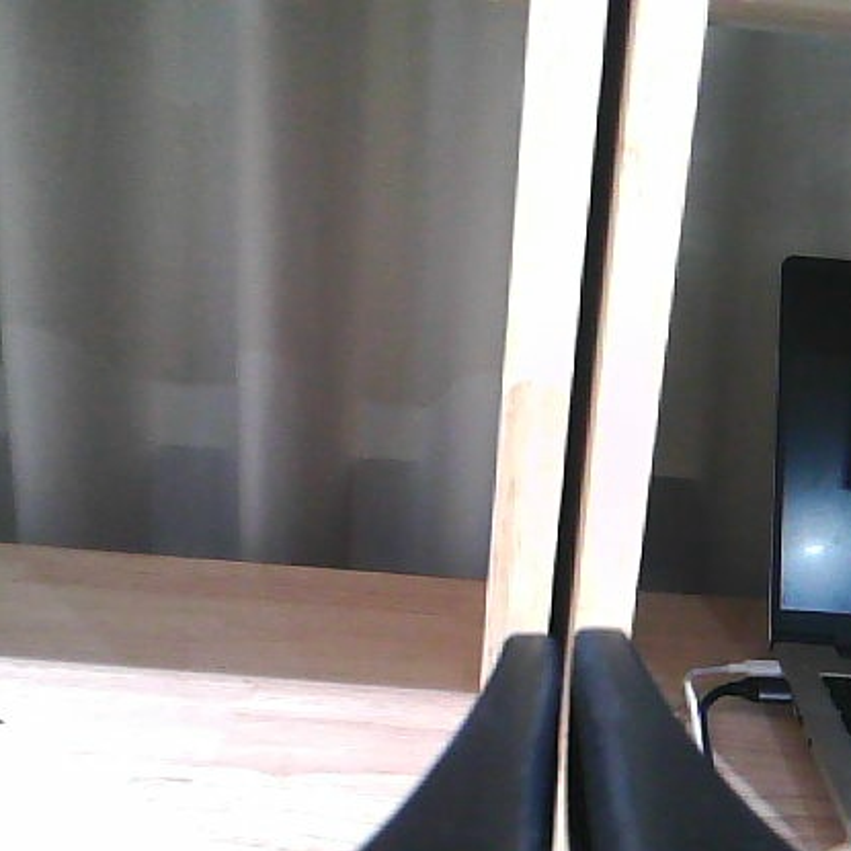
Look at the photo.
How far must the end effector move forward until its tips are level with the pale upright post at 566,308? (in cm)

16 centimetres

